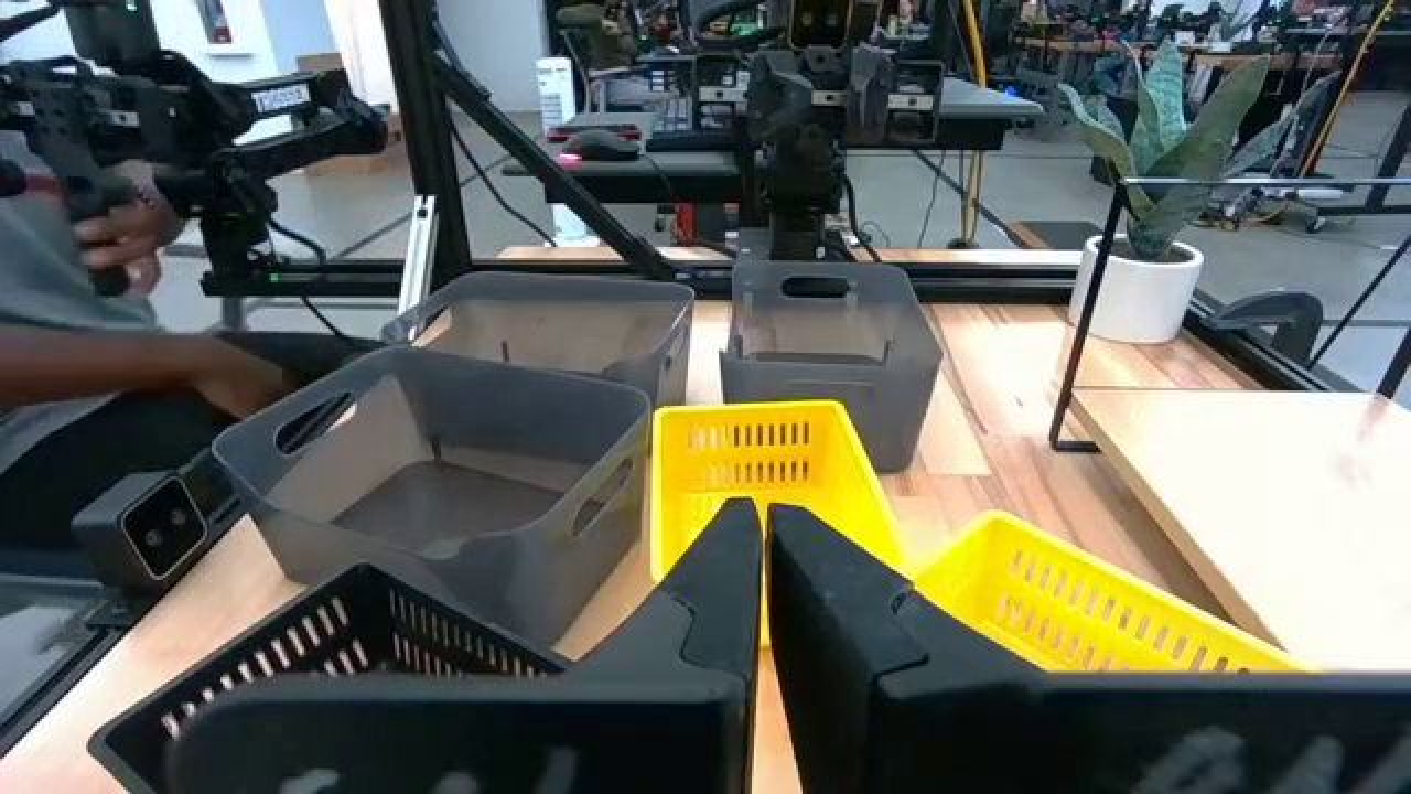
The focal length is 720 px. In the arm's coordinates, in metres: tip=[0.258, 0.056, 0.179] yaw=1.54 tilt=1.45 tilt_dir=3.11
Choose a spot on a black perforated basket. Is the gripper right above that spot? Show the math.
Black perforated basket: at (364, 625)
Spot straight below the gripper: below the picture
Error right in the picture ≈ -0.159 m
Error up in the picture ≈ 0.141 m
Picture right, in the arm's axes = (cos(yaw), sin(yaw)) = (cos(1.54), sin(1.54)) = (0.031, 1.000)
Picture up, in the arm's axes = (-sin(yaw), cos(yaw)) = (-1.000, 0.031)
Move = error right × picture right + error up × picture up = -0.159 × (0.031, 1.000) + 0.141 × (-1.000, 0.031) = (-0.146, -0.155) m
Goal = tip + move = (0.258, 0.056) + (-0.146, -0.155) = (0.112, -0.099) m
Distance to move = √((-0.146)² + (-0.155)²) = 0.213 m
Lined up (within 0.02 m)? 0.213 ≥ 0.02, so no
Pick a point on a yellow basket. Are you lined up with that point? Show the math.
Yellow basket: at (1021, 585)
Spot straight below the gripper: below the picture
Error right in the picture ≈ 0.138 m
Error up in the picture ≈ 0.170 m
Picture right, in the arm's axes = (cos(yaw), sin(yaw)) = (cos(1.54), sin(1.54)) = (0.031, 1.000)
Picture up, in the arm's axes = (-sin(yaw), cos(yaw)) = (-1.000, 0.031)
Move = error right × picture right + error up × picture up = 0.138 × (0.031, 1.000) + 0.170 × (-1.000, 0.031) = (-0.166, 0.143) m
Goal = tip + move = (0.258, 0.056) + (-0.166, 0.143) = (0.092, 0.199) m
Distance to move = √((-0.166)² + 0.143²) = 0.219 m
Lined up (within 0.02 m)? 0.219 ≥ 0.02, so no
